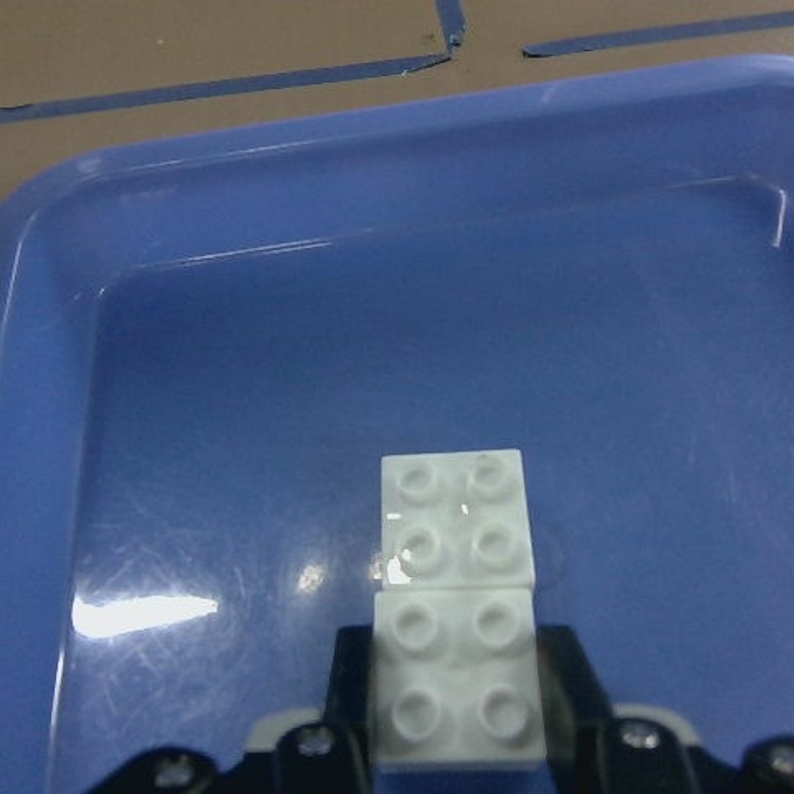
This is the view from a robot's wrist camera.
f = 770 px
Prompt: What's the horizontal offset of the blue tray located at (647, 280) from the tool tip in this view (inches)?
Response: right by 2.4 in

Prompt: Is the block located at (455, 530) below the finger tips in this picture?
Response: no

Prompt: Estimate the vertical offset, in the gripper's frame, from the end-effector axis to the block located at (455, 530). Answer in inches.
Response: up by 1.1 in

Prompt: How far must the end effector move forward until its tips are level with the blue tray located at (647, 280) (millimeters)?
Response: 77 mm

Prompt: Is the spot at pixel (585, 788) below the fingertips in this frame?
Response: yes

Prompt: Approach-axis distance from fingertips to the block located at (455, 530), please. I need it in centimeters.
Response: 0.8 cm

